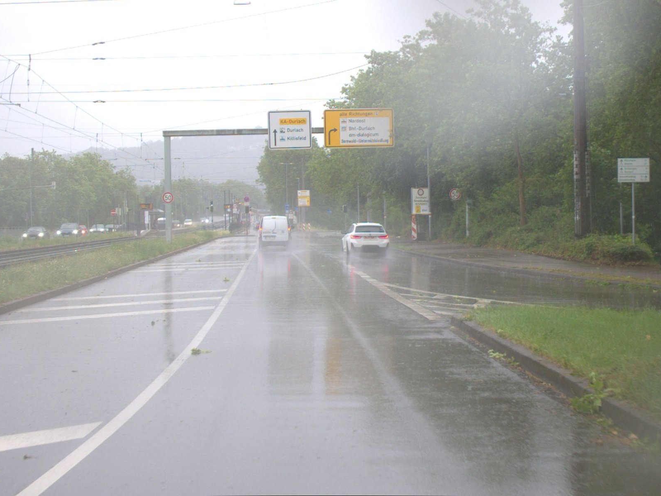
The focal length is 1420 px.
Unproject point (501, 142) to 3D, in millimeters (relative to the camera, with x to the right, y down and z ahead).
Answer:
(8387, -5134, 69280)

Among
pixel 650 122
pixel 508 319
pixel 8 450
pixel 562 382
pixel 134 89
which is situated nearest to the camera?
pixel 8 450

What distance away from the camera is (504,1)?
206 ft

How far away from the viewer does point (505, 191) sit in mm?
71513

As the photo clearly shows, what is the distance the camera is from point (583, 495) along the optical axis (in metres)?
7.94

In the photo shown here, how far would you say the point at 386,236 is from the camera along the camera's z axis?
59.0 meters

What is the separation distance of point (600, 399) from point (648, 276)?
2580 centimetres

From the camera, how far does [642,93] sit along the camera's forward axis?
52511 millimetres

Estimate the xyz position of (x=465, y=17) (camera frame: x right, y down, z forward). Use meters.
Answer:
(6.88, -11.69, 72.21)

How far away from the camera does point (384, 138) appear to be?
7394cm

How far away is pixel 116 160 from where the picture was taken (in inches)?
2876

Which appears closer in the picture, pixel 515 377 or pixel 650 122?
pixel 515 377

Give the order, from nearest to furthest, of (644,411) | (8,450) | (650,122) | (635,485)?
1. (635,485)
2. (8,450)
3. (644,411)
4. (650,122)

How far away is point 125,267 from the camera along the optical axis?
3944 cm

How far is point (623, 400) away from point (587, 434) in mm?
1198

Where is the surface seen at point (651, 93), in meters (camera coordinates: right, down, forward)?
(11.90, -5.69, 52.51)

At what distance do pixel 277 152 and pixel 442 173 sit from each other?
8.90 meters

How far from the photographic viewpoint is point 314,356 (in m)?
74.2

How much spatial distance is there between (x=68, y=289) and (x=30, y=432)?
18865 mm

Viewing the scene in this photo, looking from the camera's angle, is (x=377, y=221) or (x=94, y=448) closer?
(x=94, y=448)

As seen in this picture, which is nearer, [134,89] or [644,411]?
[644,411]

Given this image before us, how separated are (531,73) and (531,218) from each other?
696 centimetres

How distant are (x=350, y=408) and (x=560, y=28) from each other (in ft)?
75.9
